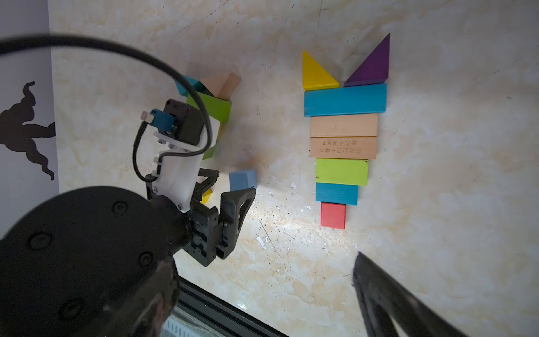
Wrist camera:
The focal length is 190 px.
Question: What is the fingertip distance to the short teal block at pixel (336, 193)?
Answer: 17.4 centimetres

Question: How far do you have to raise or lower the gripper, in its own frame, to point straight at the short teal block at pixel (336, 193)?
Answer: 5.2 centimetres down

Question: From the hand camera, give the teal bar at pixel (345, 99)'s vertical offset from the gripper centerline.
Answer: 5.0 centimetres up

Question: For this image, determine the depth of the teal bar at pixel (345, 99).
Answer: 22.4 centimetres

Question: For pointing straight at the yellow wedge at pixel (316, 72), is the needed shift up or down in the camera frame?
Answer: up

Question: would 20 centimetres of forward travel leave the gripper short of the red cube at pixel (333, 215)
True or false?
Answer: false

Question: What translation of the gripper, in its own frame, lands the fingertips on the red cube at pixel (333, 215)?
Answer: 8.9 centimetres right, 7.8 centimetres down and 12.9 centimetres forward

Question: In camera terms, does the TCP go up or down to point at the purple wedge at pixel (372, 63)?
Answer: up

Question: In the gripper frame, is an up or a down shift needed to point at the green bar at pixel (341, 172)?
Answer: down

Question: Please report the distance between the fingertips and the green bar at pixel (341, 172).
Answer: 17.5 centimetres

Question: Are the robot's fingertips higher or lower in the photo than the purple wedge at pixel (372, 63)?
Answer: lower

